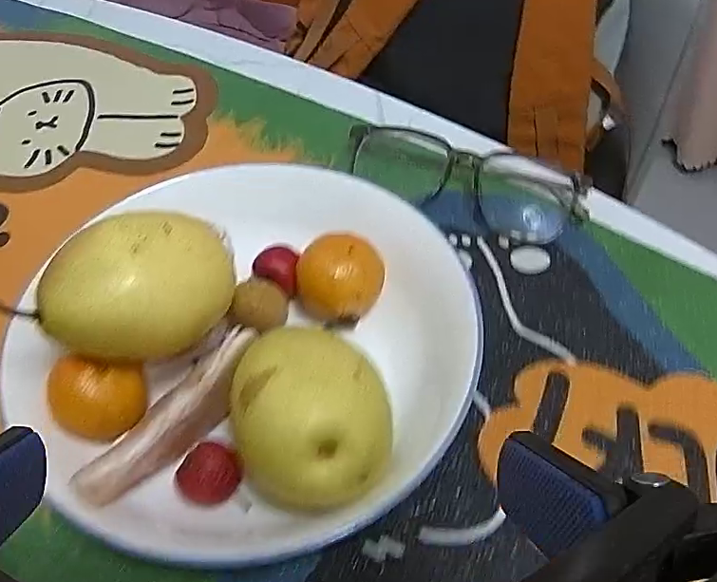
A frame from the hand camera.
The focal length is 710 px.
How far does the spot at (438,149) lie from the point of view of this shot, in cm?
41 cm
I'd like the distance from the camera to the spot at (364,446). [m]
0.23 m
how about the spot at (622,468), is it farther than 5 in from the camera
Yes
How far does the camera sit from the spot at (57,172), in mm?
425 mm
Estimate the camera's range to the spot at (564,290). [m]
0.35 m
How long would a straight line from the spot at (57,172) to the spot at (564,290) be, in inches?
12 in
